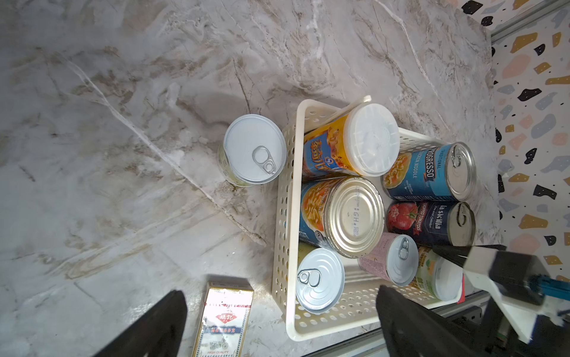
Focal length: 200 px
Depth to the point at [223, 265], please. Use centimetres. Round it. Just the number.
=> 27
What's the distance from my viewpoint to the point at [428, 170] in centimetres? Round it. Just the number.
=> 31
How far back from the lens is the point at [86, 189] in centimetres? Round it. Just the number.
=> 21
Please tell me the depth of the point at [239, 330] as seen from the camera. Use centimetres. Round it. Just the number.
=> 25
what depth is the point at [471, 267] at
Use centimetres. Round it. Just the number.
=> 20
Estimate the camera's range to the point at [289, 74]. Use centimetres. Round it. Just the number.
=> 32
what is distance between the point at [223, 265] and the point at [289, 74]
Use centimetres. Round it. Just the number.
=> 28
